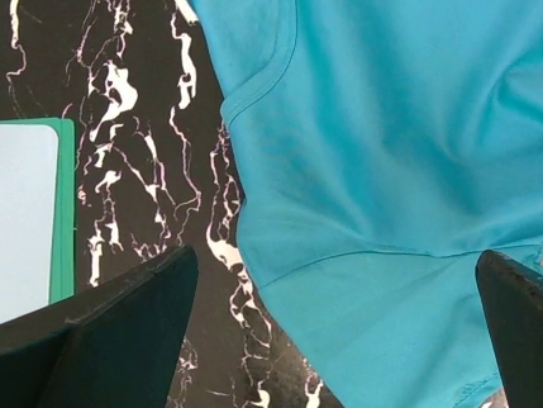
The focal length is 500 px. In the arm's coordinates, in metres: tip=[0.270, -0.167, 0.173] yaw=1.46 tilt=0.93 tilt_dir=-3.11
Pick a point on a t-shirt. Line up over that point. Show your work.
T-shirt: at (460, 76)
Going straight down, the gripper lands at: (383, 248)
Offset right in the image: about 0.045 m
Offset up in the image: about 0.103 m
Image right, in the arm's axes = (cos(yaw), sin(yaw)) = (cos(1.46), sin(1.46)) = (0.111, 0.994)
Image up, in the arm's axes = (-sin(yaw), cos(yaw)) = (-0.994, 0.111)
Move = offset right * image right + offset up * image up = 0.045 * (0.111, 0.994) + 0.103 * (-0.994, 0.111) = (-0.097, 0.056) m
Goal = tip + move = (0.270, -0.167) + (-0.097, 0.056) = (0.173, -0.111) m
Distance to move = sqrt((-0.097)^2 + 0.056^2) = 0.112 m
Lined up before moving (within 0.02 m)? 0.112 >= 0.02, so no
